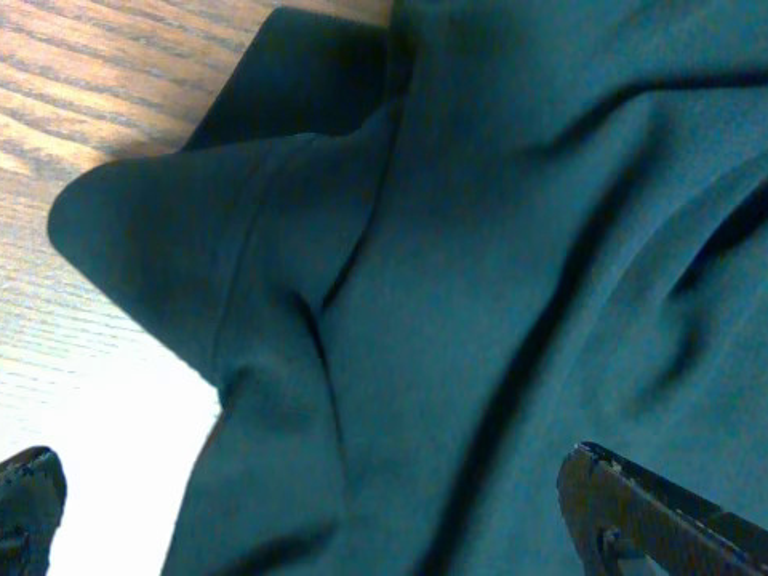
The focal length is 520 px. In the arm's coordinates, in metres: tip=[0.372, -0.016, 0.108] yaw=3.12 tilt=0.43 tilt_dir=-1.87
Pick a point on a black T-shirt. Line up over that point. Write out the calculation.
Black T-shirt: pixel (464, 247)
Going straight down, the gripper lands at: (277, 362)
Error right in the picture ≈ 0.077 m
Error up in the picture ≈ 0.046 m
Picture right, in the arm's axes = (cos(yaw), sin(yaw)) = (cos(3.12), sin(3.12)) = (-1.000, 0.022)
Picture up, in the arm's axes = (-sin(yaw), cos(yaw)) = (-0.022, -1.000)
Move = error right × picture right + error up × picture up = 0.077 × (-1.000, 0.022) + 0.046 × (-0.022, -1.000) = (-0.078, -0.044) m
Goal = tip + move = (0.372, -0.016) + (-0.078, -0.044) = (0.294, -0.060) m
Length of the move = √((-0.078)² + (-0.044)²) = 0.090 m
Already lined up (within 0.02 m)? 0.090 ≥ 0.02, so no
